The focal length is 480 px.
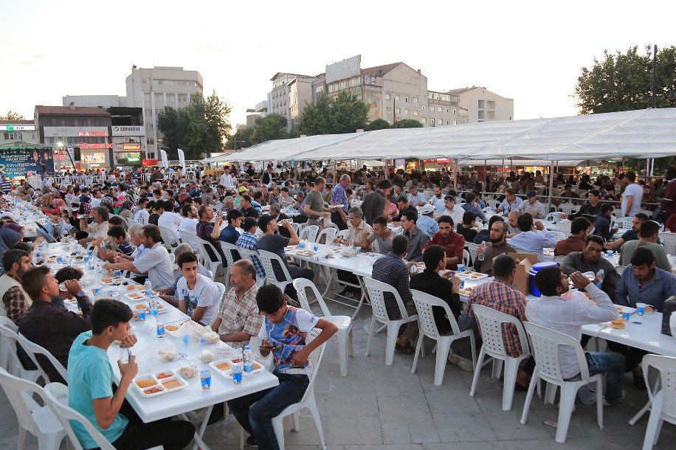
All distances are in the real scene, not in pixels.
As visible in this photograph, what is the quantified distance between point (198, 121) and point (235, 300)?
49197 mm

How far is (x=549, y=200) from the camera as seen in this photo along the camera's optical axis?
461 inches

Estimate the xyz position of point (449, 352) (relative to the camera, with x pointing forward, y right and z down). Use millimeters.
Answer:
(4900, 1146, 1313)

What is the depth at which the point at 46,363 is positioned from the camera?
142 inches

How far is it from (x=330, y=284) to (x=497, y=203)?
24.9ft

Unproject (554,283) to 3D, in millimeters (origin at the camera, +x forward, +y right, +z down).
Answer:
(3644, 1650, 447)

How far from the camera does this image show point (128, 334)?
9.49 feet

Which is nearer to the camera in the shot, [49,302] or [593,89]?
[49,302]

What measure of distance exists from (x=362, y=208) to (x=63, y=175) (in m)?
29.5

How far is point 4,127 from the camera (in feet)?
220

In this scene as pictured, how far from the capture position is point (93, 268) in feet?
20.9

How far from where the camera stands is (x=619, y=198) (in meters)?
13.6

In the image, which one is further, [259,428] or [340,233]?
[340,233]

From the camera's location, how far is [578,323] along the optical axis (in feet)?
11.9

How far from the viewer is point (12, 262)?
4577mm

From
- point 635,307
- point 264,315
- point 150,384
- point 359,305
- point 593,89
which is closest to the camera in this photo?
point 150,384

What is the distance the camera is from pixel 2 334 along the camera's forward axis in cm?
404

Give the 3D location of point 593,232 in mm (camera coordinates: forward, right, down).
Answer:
(7494, 4005, 122)

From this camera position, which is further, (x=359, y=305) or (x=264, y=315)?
(x=359, y=305)

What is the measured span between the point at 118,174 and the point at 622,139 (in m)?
31.1

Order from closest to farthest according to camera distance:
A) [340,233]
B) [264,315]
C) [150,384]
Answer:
[150,384] → [264,315] → [340,233]

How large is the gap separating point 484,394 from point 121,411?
9.70 ft

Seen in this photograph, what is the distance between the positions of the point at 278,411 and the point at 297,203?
34.7ft
